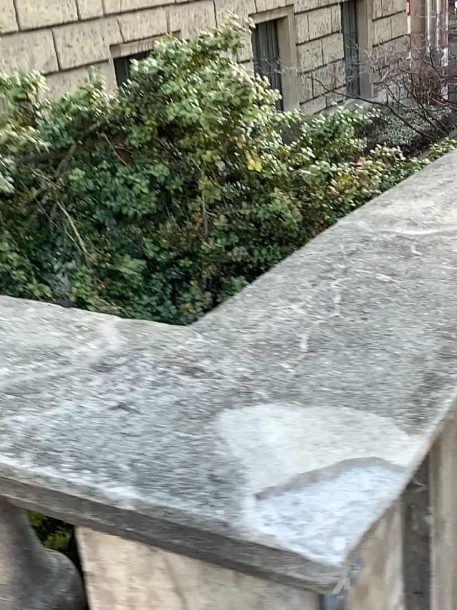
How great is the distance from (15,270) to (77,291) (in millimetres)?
200

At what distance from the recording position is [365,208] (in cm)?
173

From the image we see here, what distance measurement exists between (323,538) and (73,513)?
1.16 feet

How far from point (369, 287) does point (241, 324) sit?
225 mm

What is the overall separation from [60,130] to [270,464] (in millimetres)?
2168

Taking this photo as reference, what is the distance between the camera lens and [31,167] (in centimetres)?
280

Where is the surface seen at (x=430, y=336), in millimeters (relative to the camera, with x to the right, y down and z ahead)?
(271, 42, 1150)

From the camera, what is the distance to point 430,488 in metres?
1.48

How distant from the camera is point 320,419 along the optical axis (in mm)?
962

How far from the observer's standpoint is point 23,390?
1.10 m

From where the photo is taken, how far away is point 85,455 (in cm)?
96

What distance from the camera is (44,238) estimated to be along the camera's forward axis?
113 inches

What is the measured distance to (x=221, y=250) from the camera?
9.35ft

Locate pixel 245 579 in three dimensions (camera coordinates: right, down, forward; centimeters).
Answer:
(2, 32, 102)

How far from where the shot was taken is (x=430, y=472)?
4.79ft

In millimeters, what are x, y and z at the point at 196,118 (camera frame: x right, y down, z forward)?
(-96, -563, 2650)
